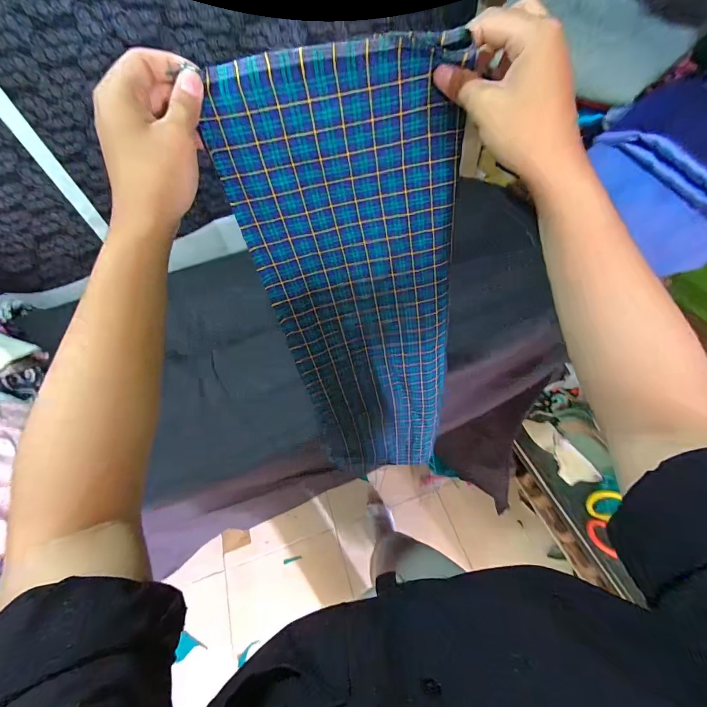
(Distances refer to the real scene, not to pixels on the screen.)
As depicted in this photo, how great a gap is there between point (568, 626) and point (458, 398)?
470 millimetres

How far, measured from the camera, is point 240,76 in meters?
0.24

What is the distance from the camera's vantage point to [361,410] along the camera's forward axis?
19.43 inches

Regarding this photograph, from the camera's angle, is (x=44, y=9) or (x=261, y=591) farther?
(x=261, y=591)

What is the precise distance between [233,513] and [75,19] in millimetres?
1103

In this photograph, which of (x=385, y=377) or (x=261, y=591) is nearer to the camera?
(x=385, y=377)

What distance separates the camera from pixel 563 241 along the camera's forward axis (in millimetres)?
235

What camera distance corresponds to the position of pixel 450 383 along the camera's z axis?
685 millimetres

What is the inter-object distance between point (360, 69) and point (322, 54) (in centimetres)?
2.8

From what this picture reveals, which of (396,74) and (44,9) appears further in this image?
(44,9)

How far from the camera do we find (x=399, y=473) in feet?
4.37

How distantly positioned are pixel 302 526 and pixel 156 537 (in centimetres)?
52.0

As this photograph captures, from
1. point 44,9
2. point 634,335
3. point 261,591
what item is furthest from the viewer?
point 261,591

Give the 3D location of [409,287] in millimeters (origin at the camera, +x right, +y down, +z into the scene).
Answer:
(61, -72, 366)

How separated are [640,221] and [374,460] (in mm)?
517

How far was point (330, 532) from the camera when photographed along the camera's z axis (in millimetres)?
1207

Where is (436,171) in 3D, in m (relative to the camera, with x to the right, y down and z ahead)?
(0.072, -0.159, 0.293)

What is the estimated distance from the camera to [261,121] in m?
0.26

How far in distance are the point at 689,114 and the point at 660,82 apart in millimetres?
77

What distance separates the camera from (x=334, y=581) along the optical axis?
1.15 meters

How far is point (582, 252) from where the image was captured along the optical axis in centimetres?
23.1

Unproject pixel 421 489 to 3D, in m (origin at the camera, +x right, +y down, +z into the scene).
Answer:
(0.261, 0.523, 1.297)

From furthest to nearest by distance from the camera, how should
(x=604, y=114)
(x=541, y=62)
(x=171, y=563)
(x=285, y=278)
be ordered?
(x=171, y=563) > (x=604, y=114) > (x=285, y=278) > (x=541, y=62)
